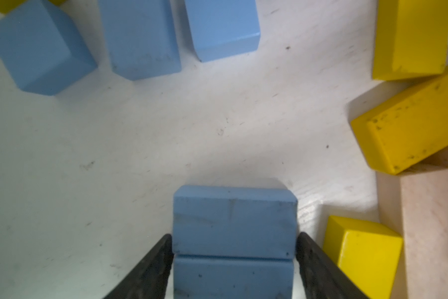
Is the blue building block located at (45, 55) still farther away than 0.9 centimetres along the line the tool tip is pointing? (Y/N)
Y
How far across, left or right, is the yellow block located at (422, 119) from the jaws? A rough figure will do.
9 centimetres to the right or so.
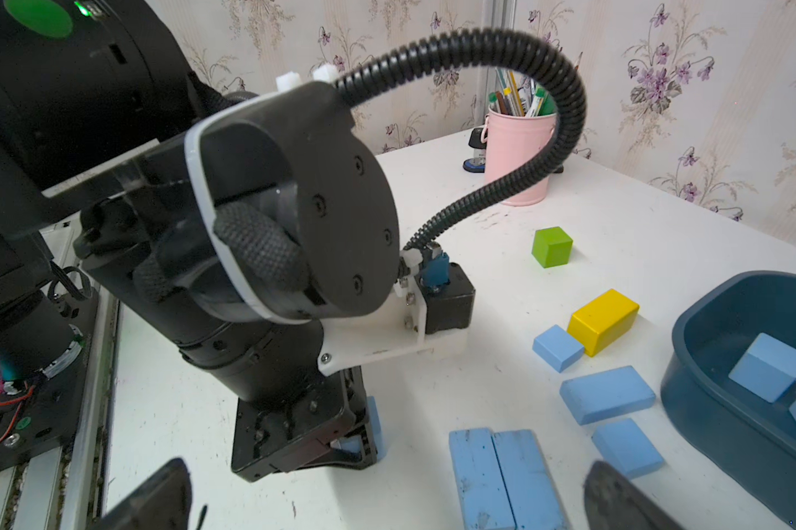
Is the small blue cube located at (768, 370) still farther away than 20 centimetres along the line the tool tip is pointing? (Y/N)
N
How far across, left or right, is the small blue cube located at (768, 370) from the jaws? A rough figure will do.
28 centimetres to the right or so.
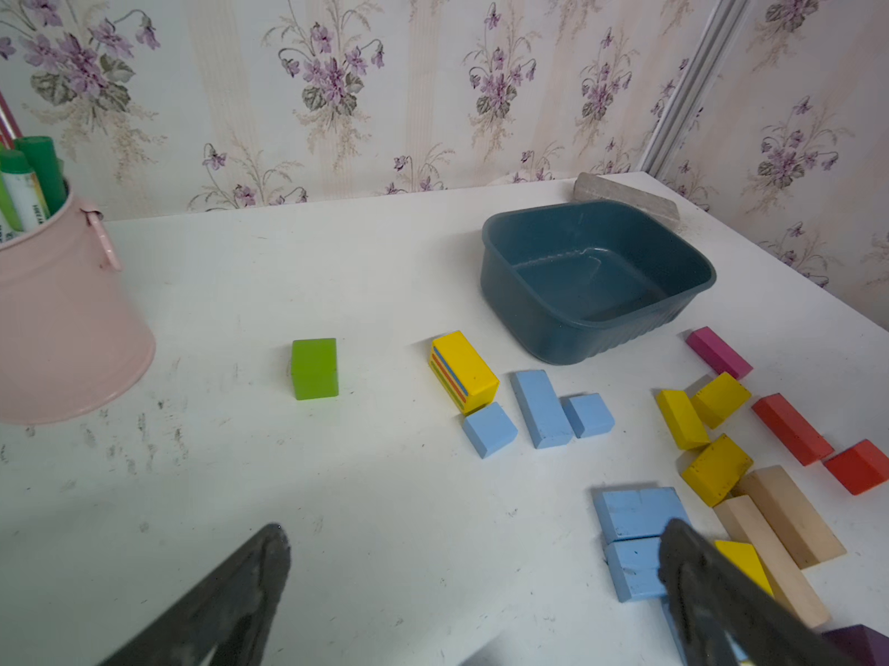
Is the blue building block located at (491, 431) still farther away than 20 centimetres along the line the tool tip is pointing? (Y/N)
N
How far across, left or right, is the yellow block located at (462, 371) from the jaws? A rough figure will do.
1 centimetre to the left or so.
